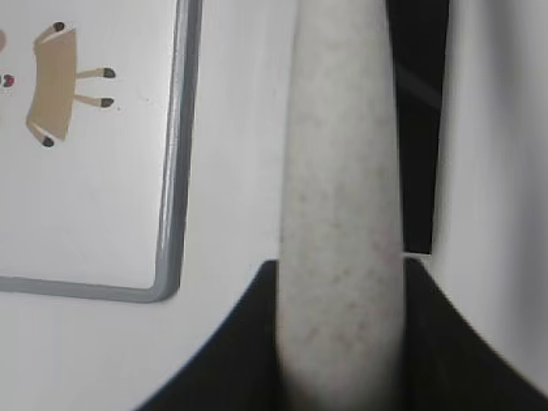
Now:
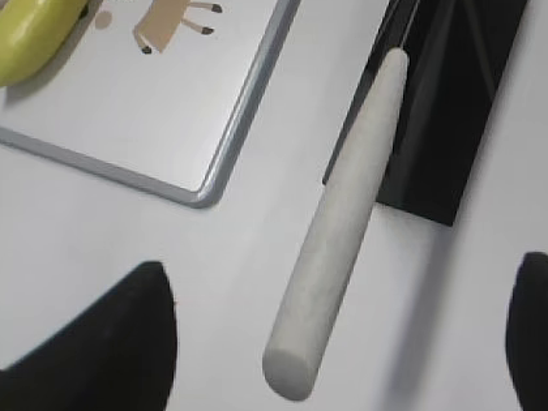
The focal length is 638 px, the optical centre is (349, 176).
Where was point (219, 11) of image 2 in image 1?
[113, 75]
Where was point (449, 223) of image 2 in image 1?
[427, 251]
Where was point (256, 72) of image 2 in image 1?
[175, 136]
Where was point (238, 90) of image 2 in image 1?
[161, 162]
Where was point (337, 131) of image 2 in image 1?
[282, 178]
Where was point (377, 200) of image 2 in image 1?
hidden
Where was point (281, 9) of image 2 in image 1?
[180, 56]
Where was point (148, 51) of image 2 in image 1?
[49, 143]
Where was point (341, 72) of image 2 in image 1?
[268, 110]
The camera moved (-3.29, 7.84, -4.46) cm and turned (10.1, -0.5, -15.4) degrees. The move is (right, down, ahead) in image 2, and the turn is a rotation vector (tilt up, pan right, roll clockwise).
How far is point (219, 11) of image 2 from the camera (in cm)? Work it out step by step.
In image 1: (113, 75)
Lens distortion: small
Corrected for the turn = (113, 75) rotated by (-10.1, 0.5, 15.4) degrees = (144, 130)
Shift in y = 130 − 11 = 119 px
Pixels from centre = 130 − 176 = -46 px
Depth = (focal length × move down − pixels from centre × move ahead) / shift = (638 × 7.84 − (-46) × (-4.46)) / 119 = (5001.92 − 205.16) / 119 = 4796.76 / 119 = 40.3 cm
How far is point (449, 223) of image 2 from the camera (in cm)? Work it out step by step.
In image 1: (427, 251)
Lens distortion: small
Corrected for the turn = (427, 251) rotated by (-10.1, 0.5, 15.4) degrees = (397, 387)
Shift in y = 387 − 223 = 164 px
Pixels from centre = 387 − 176 = 211 px
Depth = (focal length × move down − pixels from centre × move ahead) / shift = (638 × 7.84 − 211 × (-4.46)) / 164 = (5001.92 − (-941.06)) / 164 = 5942.98 / 164 = 36.2 cm
